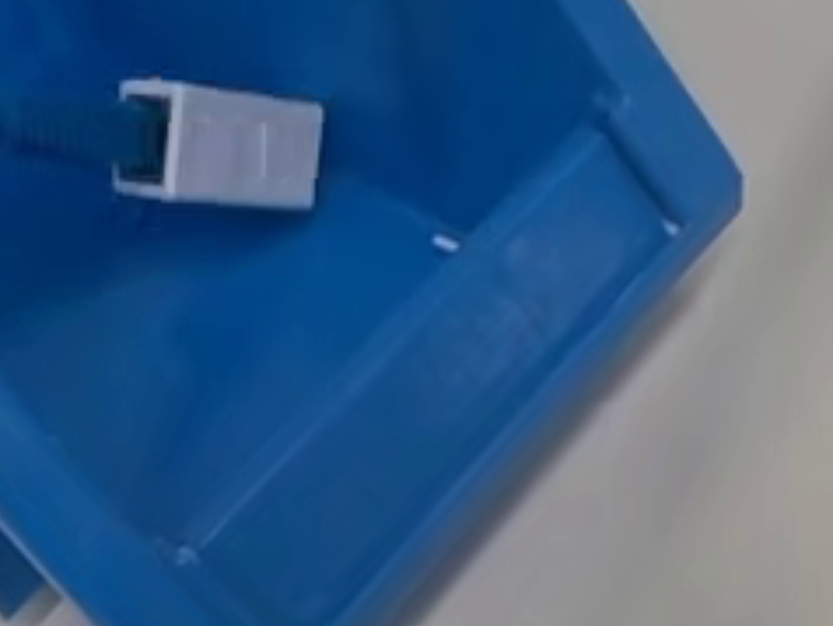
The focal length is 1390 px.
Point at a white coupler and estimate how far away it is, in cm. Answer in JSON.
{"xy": [222, 141], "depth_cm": 23.9}
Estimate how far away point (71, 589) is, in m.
0.152
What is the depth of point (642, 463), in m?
0.215
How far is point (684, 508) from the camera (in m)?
0.210
